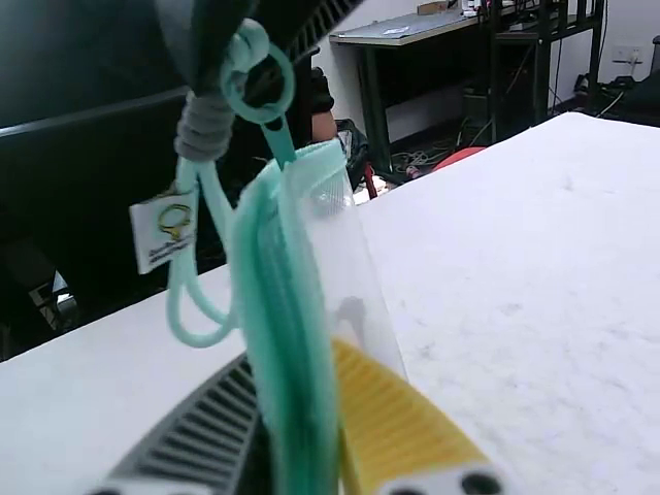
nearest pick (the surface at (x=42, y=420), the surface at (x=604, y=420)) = The surface at (x=604, y=420).
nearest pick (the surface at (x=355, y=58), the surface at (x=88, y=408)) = The surface at (x=88, y=408).
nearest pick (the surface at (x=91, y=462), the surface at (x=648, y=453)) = The surface at (x=648, y=453).
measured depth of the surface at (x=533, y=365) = 32.4 cm.
